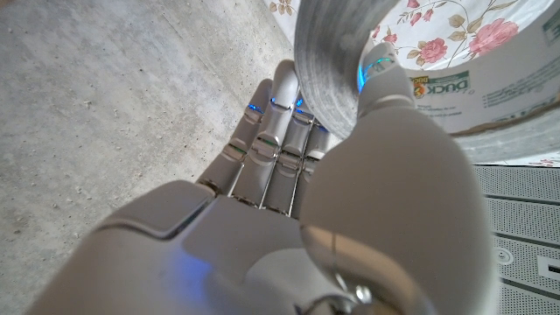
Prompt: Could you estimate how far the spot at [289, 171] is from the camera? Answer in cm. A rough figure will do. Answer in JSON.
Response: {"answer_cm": 12}

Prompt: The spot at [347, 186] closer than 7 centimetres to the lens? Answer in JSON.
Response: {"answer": true}

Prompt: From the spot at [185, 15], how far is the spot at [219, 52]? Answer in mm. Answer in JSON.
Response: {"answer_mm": 95}

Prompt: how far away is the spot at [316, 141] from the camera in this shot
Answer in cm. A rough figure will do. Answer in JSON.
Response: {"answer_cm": 13}

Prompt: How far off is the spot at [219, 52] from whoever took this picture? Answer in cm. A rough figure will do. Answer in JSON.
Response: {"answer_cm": 49}

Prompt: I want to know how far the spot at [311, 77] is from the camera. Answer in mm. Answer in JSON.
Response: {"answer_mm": 93}

